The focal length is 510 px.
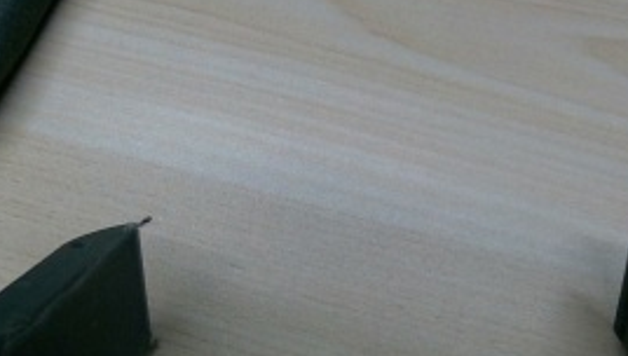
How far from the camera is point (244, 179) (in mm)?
116

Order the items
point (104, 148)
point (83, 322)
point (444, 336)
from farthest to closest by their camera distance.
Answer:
point (104, 148) → point (444, 336) → point (83, 322)

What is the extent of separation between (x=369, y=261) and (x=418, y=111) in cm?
4.1

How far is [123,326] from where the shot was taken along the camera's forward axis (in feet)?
0.24

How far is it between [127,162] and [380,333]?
2.72 inches

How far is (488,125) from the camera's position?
12.1 cm

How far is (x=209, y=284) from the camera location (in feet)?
0.34

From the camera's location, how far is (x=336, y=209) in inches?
4.36

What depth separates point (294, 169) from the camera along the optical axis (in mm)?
116

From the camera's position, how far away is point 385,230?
4.24 inches

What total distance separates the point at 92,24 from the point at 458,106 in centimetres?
10.1

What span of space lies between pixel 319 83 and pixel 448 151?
36 mm

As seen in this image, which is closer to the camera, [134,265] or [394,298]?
[134,265]

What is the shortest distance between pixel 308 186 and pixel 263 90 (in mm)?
30

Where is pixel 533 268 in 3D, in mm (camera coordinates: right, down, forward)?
(46, 19, 103)

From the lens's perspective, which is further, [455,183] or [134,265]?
[455,183]

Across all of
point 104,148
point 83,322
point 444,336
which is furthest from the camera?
point 104,148

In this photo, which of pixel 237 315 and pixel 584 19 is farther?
pixel 584 19

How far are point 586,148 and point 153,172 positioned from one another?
0.10 metres

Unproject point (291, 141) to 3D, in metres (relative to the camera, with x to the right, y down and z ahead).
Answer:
(-0.005, -0.008, 0.121)

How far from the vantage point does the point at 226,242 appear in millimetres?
109

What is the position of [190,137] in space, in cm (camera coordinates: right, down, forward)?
(-2.9, -1.0, 12.3)

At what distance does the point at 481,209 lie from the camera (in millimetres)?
110
